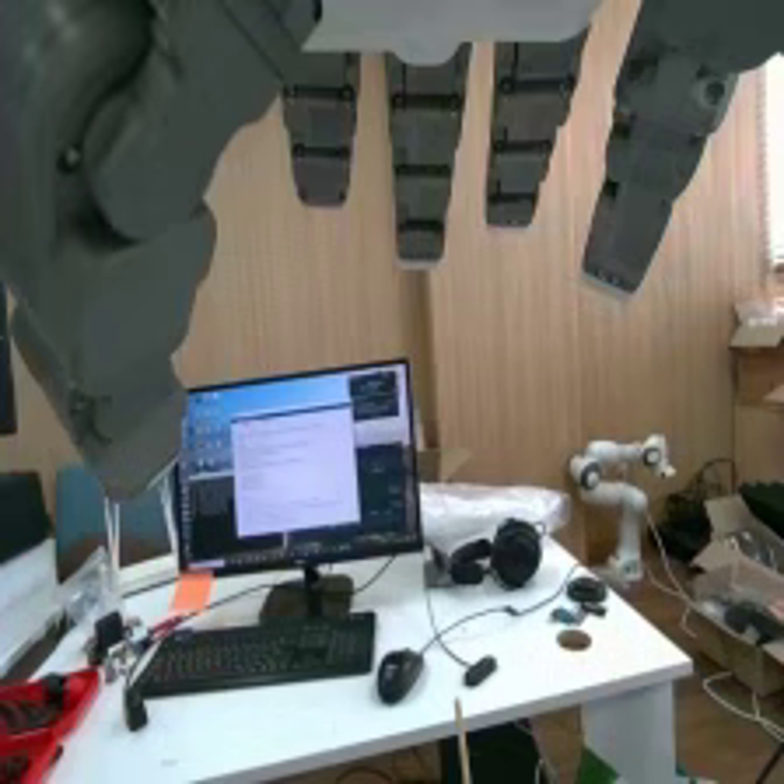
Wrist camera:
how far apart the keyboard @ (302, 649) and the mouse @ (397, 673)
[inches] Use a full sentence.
The distance separating the keyboard @ (302, 649) and the mouse @ (397, 673) is roughly 8.7 inches.

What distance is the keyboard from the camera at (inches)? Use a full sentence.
The keyboard is at a depth of 35.9 inches.

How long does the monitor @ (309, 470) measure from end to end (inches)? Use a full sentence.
Lengthwise, the monitor @ (309, 470) comes in at around 21.3 inches.

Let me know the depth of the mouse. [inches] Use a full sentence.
The distance from the camera to the mouse is 31.0 inches.

